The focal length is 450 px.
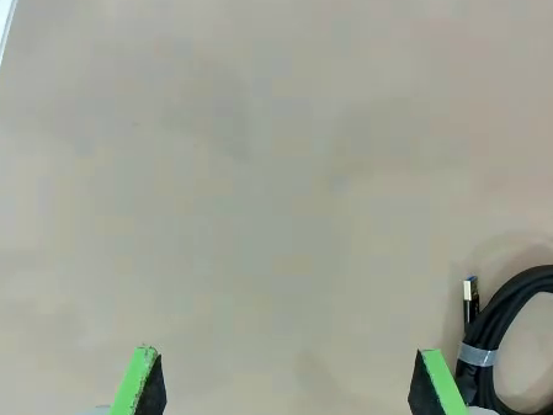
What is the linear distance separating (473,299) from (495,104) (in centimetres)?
12.2

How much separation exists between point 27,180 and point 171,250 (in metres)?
0.118

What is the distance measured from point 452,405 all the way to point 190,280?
0.194 m

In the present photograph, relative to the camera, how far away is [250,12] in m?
0.262

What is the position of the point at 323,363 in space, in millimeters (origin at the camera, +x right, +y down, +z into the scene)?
(29, 96, 262)

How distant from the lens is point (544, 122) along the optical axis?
0.813 feet

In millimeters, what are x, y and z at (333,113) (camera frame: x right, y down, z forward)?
(33, -56, 259)

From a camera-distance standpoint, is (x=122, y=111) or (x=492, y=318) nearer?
(x=492, y=318)

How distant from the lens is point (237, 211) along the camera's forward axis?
265mm

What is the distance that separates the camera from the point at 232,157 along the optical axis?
0.264 meters

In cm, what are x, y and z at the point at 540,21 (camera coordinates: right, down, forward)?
(17.6, -12.9, 24.6)

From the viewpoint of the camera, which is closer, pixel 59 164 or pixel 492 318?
pixel 492 318

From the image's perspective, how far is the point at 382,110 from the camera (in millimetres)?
257

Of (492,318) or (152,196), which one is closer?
(492,318)

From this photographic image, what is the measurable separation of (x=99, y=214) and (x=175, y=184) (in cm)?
5.6

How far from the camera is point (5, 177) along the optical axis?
278mm

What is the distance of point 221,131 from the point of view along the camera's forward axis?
0.868ft

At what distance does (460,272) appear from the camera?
25.5cm

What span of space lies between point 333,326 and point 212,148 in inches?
5.11

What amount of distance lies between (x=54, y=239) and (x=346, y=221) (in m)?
0.192

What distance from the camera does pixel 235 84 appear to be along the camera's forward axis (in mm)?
264
